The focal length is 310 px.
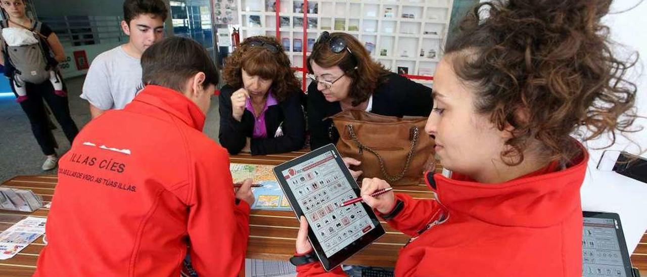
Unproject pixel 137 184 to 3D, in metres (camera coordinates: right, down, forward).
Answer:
(-0.48, 0.12, 0.81)

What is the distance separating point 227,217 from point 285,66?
1.14 m

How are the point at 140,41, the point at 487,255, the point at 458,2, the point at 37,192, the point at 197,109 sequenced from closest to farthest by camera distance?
1. the point at 487,255
2. the point at 197,109
3. the point at 37,192
4. the point at 140,41
5. the point at 458,2

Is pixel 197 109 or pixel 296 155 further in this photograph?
pixel 296 155

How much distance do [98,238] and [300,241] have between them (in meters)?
0.53

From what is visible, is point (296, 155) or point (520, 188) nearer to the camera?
point (520, 188)

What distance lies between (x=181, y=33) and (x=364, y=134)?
493 centimetres

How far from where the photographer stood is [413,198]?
4.21 ft

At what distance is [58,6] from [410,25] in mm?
6219

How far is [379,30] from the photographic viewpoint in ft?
12.2

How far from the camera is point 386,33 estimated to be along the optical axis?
3.74 meters

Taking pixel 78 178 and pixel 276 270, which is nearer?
pixel 78 178

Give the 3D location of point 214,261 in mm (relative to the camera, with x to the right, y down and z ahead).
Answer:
(-336, 378, 971)

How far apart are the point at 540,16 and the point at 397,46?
11.2 feet

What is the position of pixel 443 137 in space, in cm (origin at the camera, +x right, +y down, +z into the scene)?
(28, 0, 73)

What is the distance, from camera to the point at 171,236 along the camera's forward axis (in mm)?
924

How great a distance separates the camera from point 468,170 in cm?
74

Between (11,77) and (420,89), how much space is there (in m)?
3.32

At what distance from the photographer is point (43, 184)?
1.38 m

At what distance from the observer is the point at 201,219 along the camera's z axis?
92 cm

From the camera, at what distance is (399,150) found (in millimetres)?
1310

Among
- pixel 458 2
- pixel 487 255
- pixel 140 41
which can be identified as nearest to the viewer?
pixel 487 255

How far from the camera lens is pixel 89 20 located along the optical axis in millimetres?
6105
